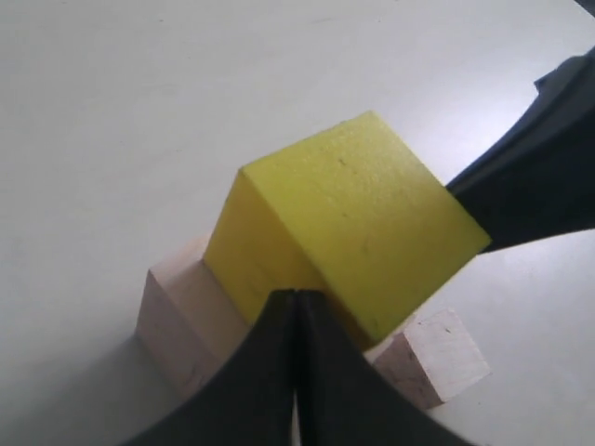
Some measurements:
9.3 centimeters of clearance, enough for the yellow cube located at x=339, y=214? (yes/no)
yes
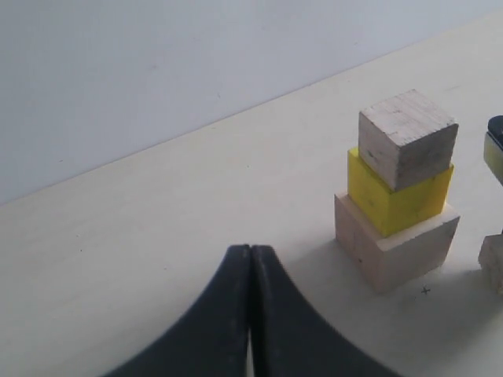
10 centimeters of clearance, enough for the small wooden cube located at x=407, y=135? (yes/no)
yes
